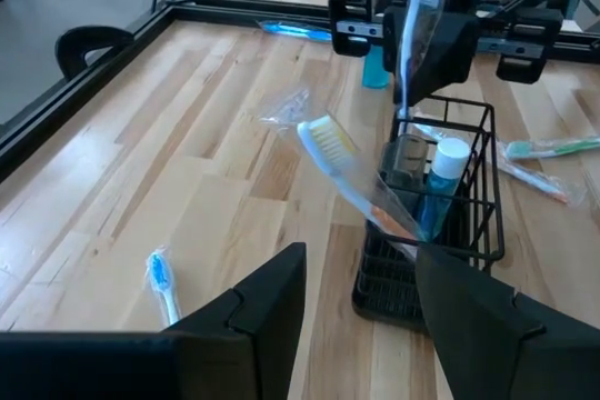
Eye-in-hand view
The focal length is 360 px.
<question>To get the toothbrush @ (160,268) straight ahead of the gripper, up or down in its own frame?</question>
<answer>down</answer>
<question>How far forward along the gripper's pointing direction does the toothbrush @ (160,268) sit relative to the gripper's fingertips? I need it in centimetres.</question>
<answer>14</answer>
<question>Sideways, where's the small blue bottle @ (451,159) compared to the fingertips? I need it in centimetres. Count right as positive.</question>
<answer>7</answer>
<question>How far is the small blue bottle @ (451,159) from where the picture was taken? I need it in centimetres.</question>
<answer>24</answer>
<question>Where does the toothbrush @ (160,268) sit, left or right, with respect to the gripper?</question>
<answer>left</answer>
